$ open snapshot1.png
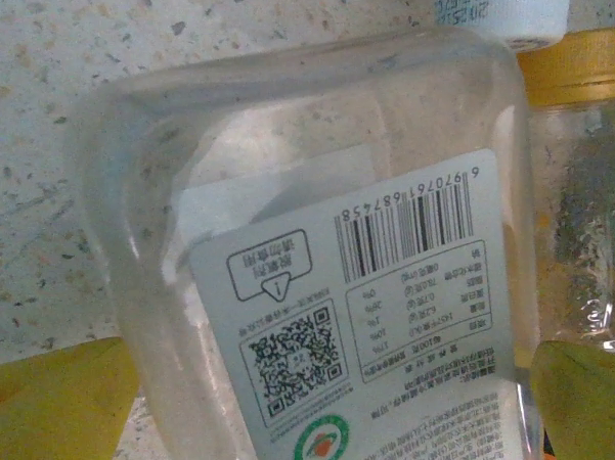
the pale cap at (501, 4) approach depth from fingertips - 1 inch
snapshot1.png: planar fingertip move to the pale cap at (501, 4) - right: 1 inch; up: 3 inches
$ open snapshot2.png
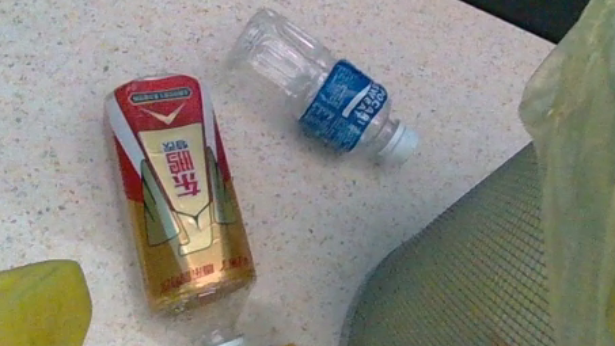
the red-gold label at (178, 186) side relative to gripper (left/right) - left
